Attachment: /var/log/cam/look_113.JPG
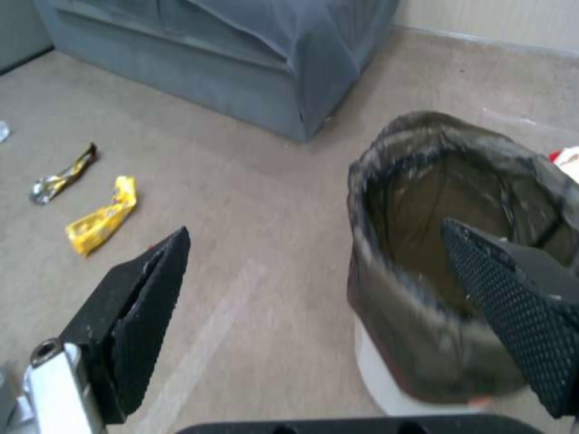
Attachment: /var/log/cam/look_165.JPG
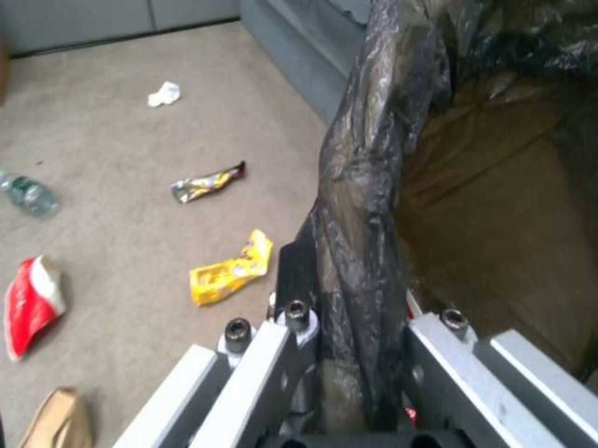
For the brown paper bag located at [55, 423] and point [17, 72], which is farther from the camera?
point [17, 72]

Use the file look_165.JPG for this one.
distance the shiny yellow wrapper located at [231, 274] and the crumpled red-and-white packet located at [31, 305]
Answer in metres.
about 0.358 m

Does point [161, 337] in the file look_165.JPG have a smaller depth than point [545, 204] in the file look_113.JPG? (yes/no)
no

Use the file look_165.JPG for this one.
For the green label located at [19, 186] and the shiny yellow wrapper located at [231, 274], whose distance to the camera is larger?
the green label

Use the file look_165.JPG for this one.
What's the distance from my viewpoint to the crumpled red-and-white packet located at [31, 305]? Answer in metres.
about 0.553 m

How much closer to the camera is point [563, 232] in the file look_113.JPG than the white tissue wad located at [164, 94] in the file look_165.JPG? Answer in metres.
0.728 m

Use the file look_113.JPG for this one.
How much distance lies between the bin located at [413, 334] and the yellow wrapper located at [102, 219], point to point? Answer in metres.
about 0.698 m

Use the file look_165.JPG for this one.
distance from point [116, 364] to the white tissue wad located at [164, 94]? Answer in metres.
about 0.762 m

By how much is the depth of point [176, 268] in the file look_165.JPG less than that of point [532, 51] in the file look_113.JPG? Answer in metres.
0.474 m

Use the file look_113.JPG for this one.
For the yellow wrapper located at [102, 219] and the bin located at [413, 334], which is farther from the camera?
the yellow wrapper

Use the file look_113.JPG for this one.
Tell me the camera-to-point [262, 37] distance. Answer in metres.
about 0.690 m

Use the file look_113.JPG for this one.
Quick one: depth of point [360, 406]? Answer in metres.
about 0.459 m

